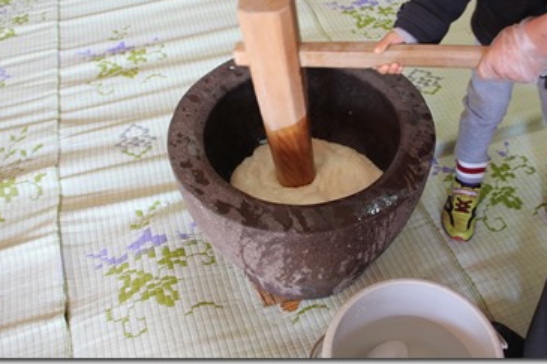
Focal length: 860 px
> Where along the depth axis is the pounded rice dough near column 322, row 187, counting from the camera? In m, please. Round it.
Around 1.66m
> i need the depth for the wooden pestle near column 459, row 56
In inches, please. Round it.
Around 57in
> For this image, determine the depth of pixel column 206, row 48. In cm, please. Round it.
Around 237cm
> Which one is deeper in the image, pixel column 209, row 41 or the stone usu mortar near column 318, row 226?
Pixel column 209, row 41
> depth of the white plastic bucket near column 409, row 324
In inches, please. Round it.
Around 59in
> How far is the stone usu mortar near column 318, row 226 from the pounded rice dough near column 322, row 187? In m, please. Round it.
Around 0.25m
